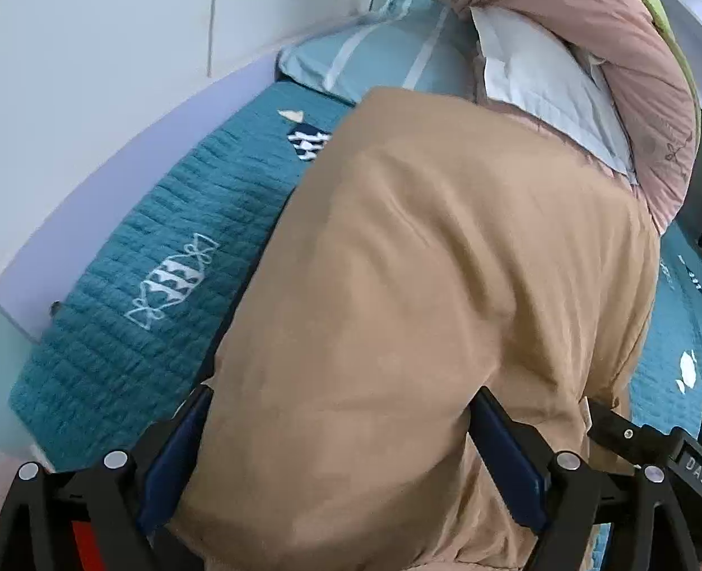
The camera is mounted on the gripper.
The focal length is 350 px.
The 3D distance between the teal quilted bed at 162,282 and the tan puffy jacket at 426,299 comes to 21 cm.
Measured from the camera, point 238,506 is 7 cm away.
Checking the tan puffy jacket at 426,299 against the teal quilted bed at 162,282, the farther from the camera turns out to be the teal quilted bed.
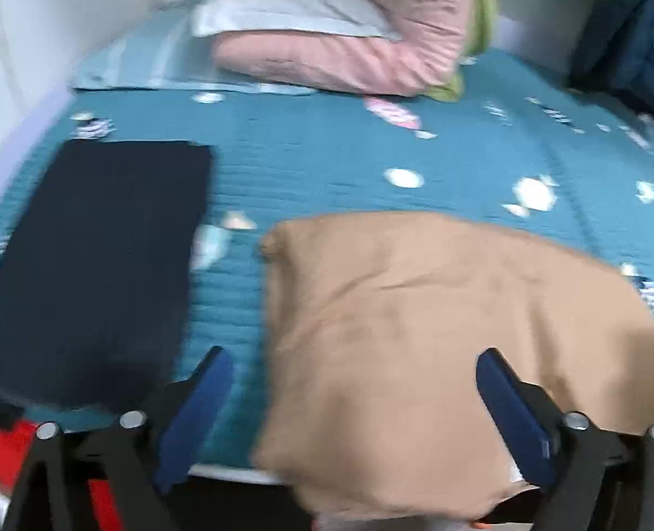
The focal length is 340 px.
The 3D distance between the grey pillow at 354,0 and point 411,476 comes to 63 cm.
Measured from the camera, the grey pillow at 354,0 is 44 cm away.
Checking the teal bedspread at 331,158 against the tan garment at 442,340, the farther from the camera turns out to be the teal bedspread.
